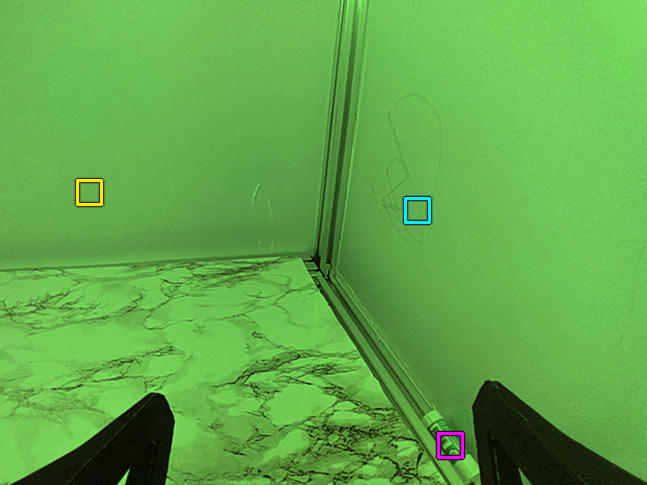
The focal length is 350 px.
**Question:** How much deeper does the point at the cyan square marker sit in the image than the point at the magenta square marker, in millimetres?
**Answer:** 84

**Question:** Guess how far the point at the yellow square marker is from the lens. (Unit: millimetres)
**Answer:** 410

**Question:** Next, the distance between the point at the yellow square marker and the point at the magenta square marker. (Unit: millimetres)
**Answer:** 523

